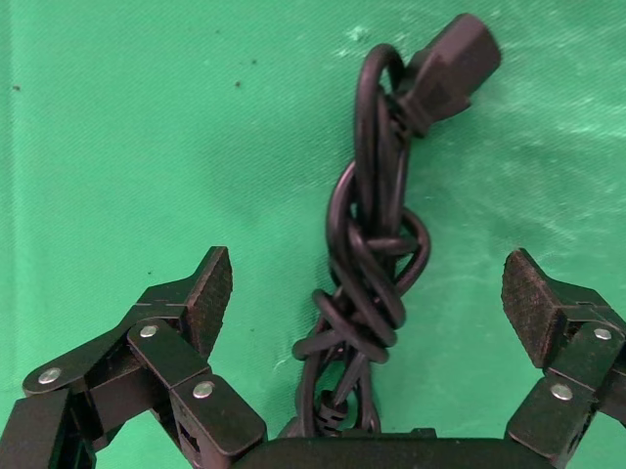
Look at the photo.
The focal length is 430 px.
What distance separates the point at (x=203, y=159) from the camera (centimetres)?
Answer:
18.9 cm
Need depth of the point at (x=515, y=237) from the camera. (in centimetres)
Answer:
17.3 cm
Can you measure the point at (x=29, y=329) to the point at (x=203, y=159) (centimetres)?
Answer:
13.9 cm
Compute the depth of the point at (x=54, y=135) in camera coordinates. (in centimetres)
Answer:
19.9 cm
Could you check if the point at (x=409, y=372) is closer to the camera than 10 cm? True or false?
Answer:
False
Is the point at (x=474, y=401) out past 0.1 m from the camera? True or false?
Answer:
True
